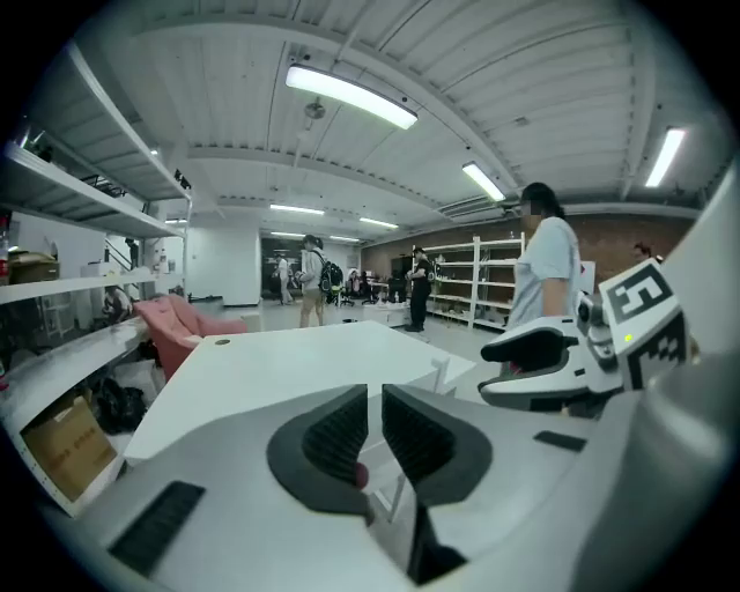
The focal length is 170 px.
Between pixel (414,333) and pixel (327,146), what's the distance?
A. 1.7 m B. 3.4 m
B.
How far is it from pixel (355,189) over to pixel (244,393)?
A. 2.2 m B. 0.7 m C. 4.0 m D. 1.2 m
C.
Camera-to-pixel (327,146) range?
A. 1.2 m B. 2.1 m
B.
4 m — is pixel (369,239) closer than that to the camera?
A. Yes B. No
B.
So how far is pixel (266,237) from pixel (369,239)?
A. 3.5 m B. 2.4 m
A.
